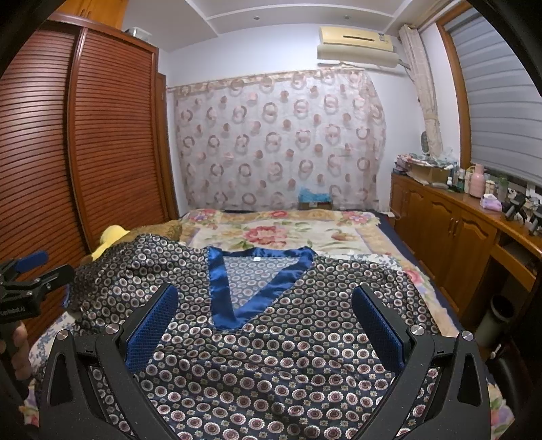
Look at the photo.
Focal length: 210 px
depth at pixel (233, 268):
16.7in
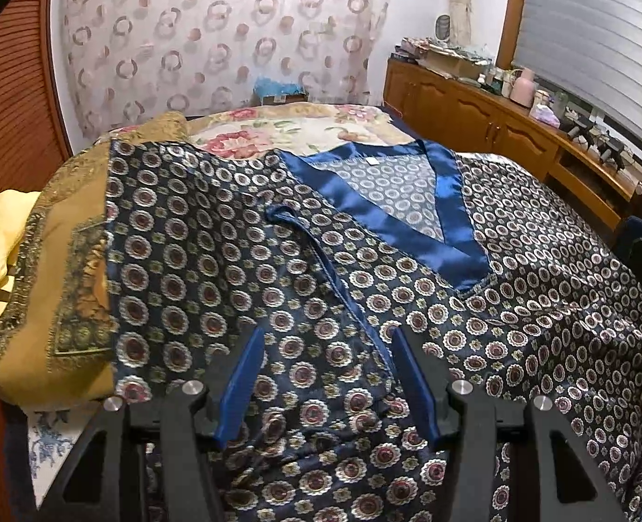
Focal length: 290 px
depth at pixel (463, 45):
56.7in
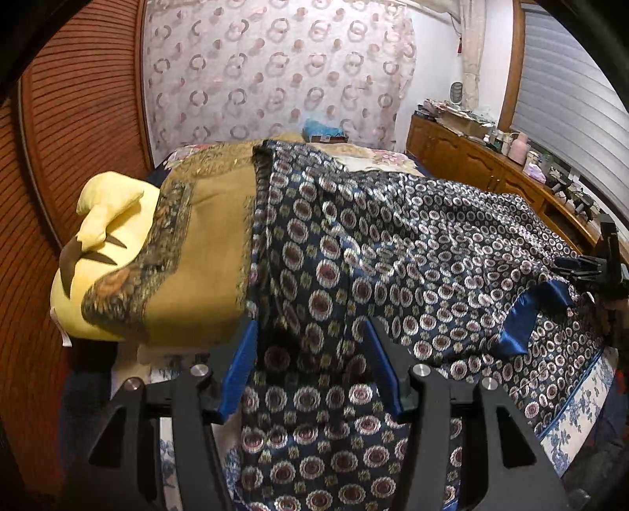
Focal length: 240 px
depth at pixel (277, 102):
64.5in
